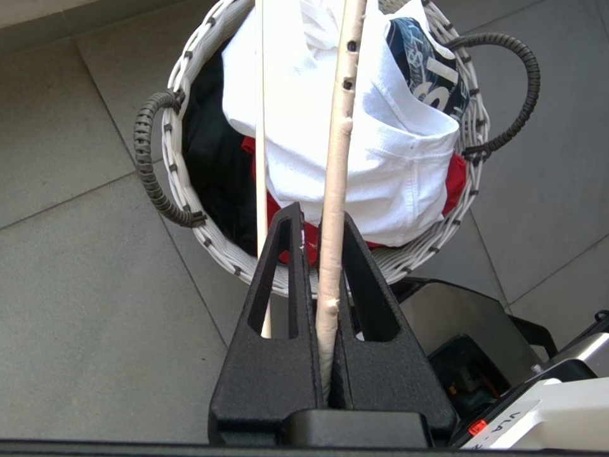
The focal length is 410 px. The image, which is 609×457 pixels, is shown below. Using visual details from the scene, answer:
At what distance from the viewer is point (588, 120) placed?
107.2 cm

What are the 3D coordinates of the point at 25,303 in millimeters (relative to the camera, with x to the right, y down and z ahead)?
(-433, 115, 609)

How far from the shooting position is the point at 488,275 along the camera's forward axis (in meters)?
0.956

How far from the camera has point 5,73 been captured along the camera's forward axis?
0.596 m

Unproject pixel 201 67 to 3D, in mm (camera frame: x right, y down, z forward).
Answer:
(-109, -168, 428)

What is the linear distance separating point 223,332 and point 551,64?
967 millimetres

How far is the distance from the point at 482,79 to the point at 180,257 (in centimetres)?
75.1

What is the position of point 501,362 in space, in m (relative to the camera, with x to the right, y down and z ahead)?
(0.292, 0.200, 0.642)

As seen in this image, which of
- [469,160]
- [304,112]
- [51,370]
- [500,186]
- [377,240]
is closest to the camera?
[304,112]

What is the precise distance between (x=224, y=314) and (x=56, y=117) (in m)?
0.421

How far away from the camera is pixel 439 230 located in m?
0.504

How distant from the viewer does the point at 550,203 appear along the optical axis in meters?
1.028

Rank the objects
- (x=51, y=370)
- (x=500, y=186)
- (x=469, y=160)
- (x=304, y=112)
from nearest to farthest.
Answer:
1. (x=304, y=112)
2. (x=469, y=160)
3. (x=51, y=370)
4. (x=500, y=186)

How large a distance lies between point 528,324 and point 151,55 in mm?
764

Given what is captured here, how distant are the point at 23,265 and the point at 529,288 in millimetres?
1036

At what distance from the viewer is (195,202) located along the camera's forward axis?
41.2 centimetres

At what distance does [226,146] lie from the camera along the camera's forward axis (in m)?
0.434

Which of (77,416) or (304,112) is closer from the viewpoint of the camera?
(304,112)

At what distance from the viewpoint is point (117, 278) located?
2.167ft

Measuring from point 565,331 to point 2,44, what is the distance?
1.283 m

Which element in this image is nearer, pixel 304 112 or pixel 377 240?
pixel 304 112

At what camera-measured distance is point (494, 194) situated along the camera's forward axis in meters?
0.961

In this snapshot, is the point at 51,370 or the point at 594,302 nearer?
the point at 51,370
